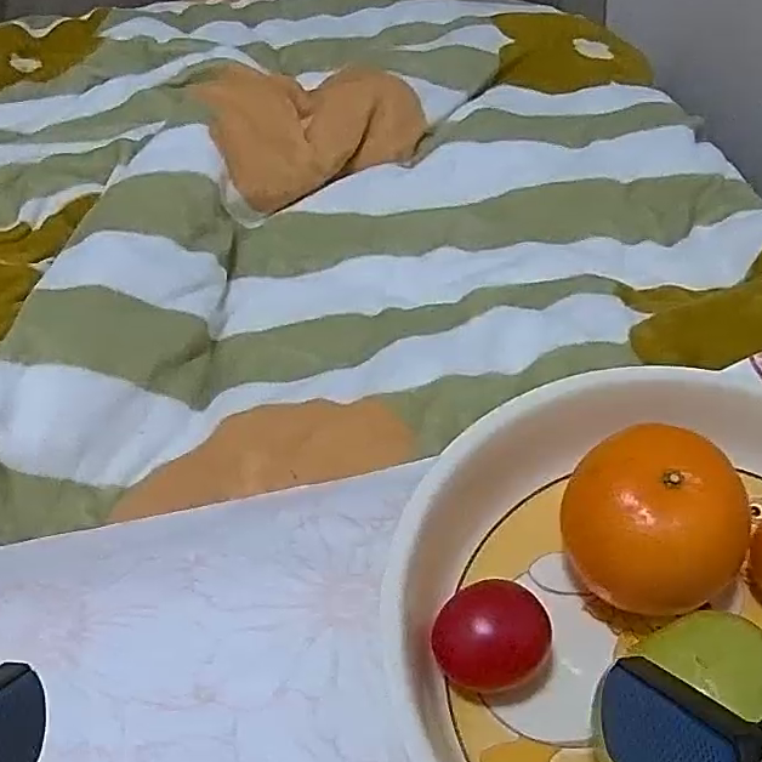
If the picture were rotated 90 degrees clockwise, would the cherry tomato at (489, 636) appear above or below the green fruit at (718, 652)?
Above
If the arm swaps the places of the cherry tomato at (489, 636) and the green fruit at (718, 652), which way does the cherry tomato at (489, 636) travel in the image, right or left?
Right
